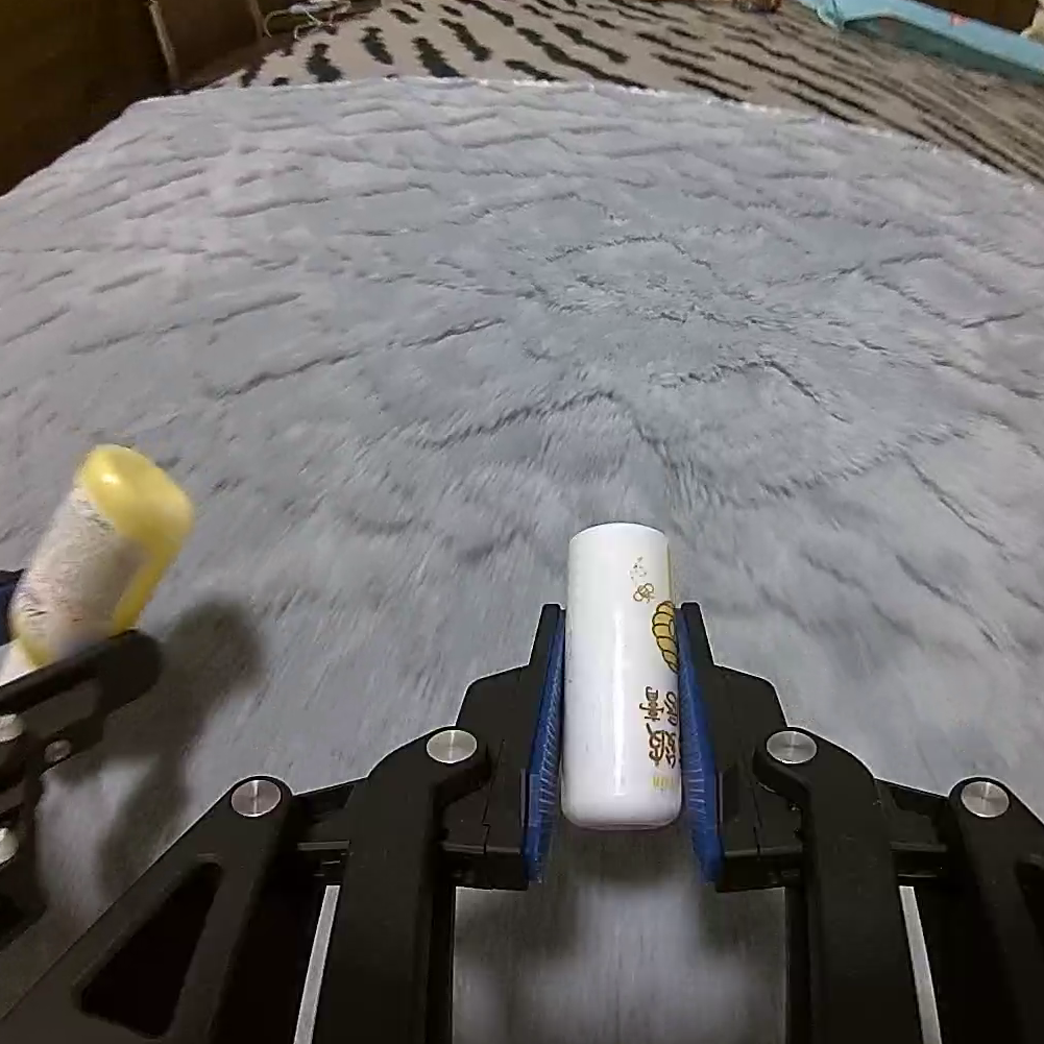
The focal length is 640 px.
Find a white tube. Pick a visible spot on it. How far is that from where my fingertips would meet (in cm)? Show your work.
Where the fingertips would meet: pixel (614, 646), depth ≈ 12.9 cm
White tube: pixel (623, 642), depth ≈ 10.3 cm
Forward = object depth − fingertip depth = 10.3 − 12.9 = -2.6 cm
Right of the fingertips ≈ 0.1 cm
Down from the fingertips ≈ -0.8 cm
Distance = √(forward² + right² + down²) = √((-2.6)² + 0.1² + (-0.8)²) = 2.7 cm
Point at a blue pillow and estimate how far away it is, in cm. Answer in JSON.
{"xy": [918, 26], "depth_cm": 92.5}
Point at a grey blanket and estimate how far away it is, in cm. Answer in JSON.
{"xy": [988, 474], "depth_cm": 19.9}
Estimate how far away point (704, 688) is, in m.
0.093
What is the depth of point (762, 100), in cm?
51.9
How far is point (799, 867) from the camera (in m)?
0.063
